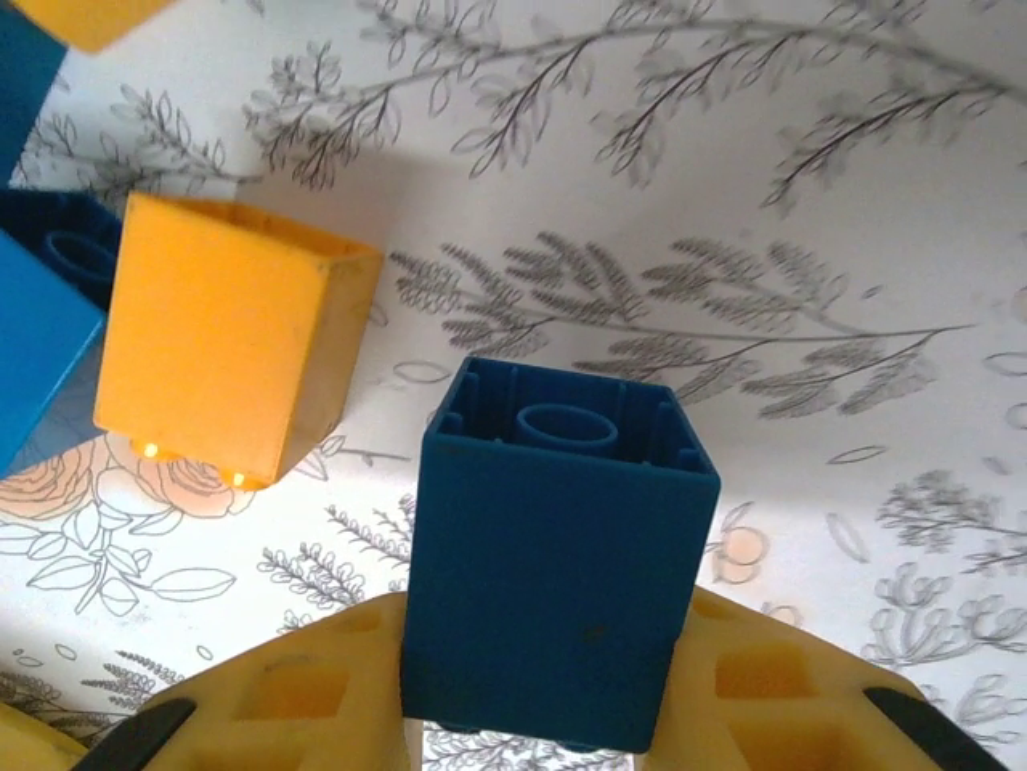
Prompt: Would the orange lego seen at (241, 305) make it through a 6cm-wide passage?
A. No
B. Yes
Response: B

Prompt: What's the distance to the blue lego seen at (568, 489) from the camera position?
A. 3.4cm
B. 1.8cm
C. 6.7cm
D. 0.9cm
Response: C

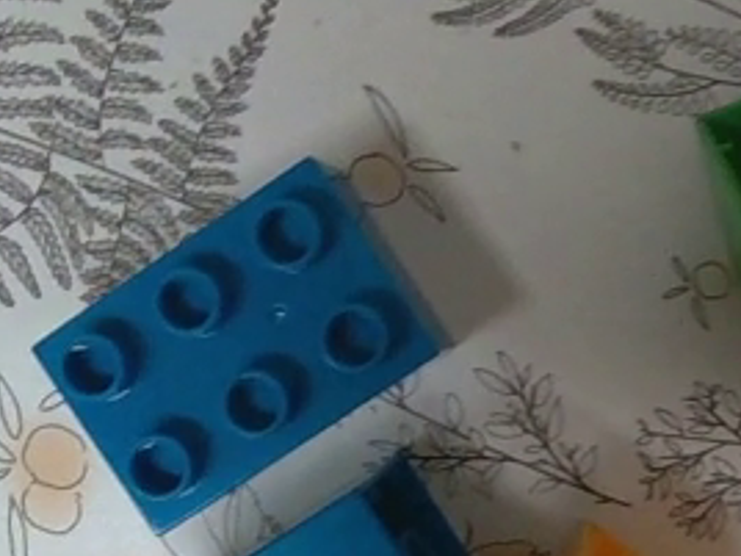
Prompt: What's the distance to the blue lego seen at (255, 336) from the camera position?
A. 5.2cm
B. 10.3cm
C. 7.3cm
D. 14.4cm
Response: D

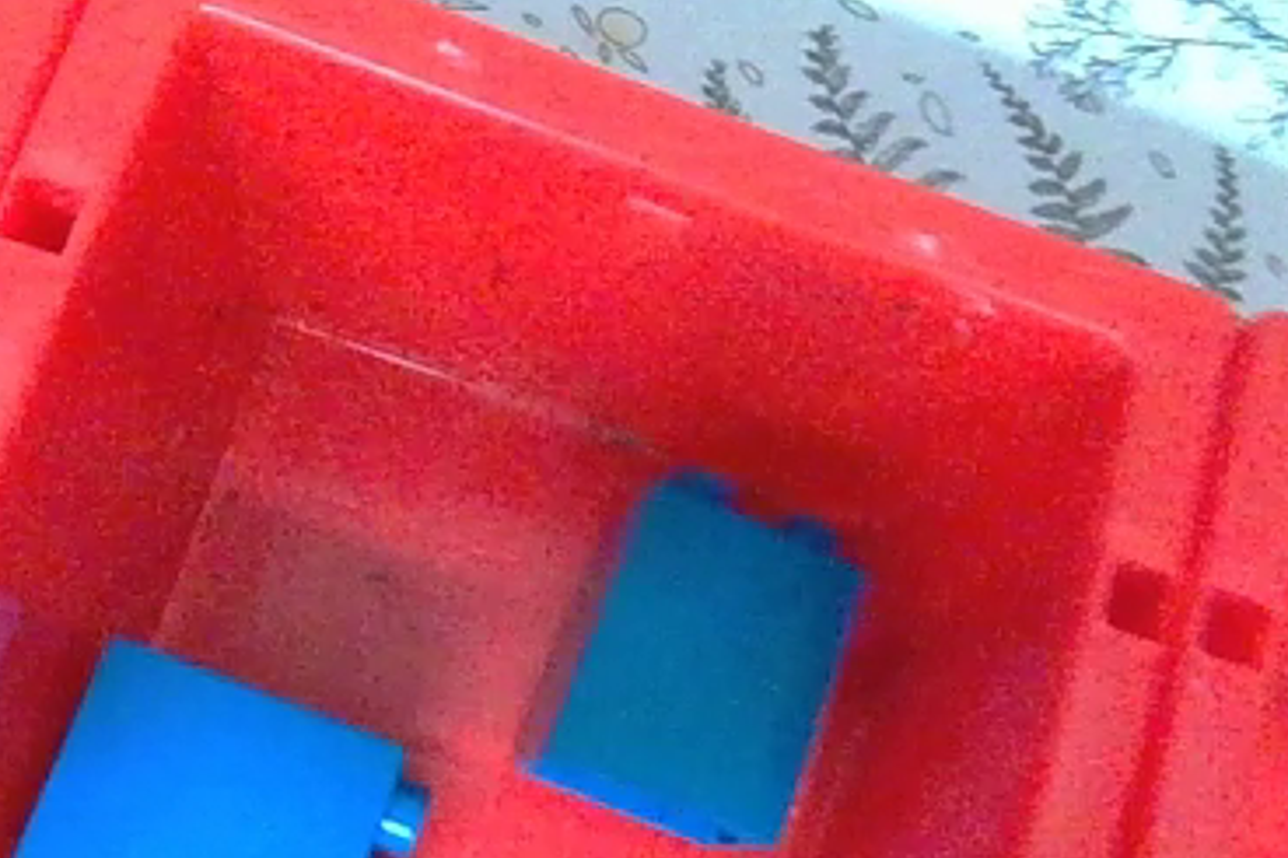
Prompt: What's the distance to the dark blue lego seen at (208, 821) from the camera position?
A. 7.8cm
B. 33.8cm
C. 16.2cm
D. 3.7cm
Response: C

